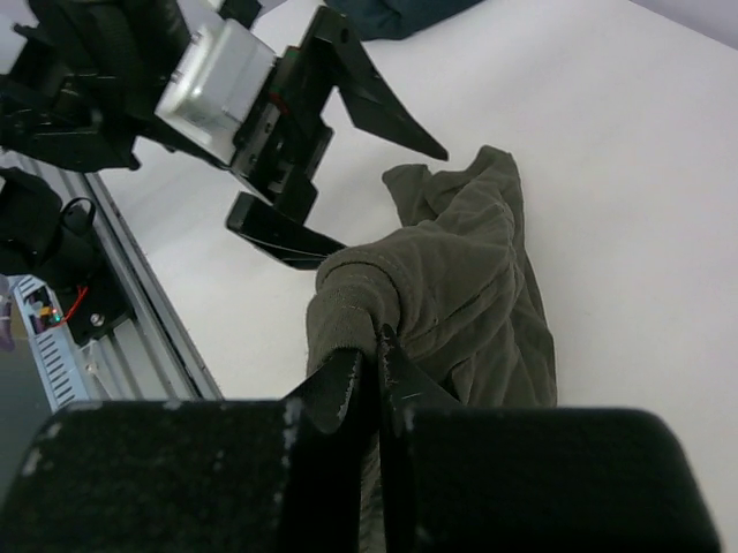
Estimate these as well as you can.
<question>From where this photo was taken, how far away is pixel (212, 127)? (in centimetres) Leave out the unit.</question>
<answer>22.6</answer>
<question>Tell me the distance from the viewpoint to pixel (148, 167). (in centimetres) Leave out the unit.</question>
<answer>62.2</answer>
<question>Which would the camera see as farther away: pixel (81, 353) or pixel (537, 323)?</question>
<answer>pixel (81, 353)</answer>
